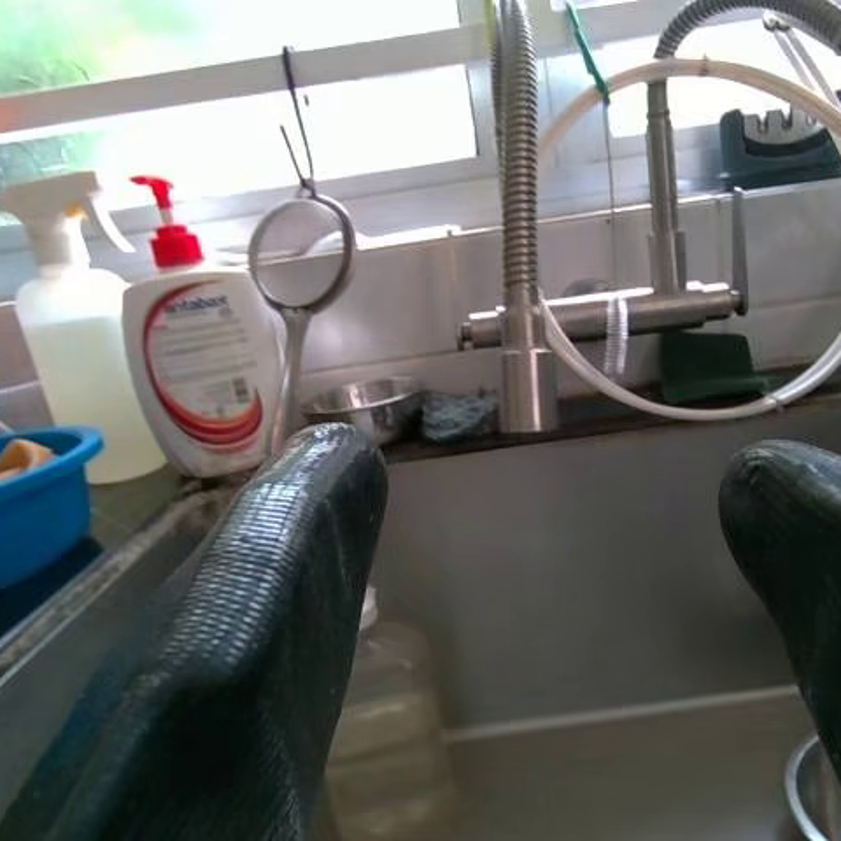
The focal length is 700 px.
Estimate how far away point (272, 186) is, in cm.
49.9
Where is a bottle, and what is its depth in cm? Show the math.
Location: (200, 328)
Opposite edges: (183, 225), (221, 473)
Apparent size = √((221 − 183)² + (473 − 225)²) = 251 px
Physical size ≈ 15.9 cm
Depth = focal length × physical size / apparent size = 700 × 15.9 / 251 = 44.3 cm
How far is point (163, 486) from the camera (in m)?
0.460
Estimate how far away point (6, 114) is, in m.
0.480
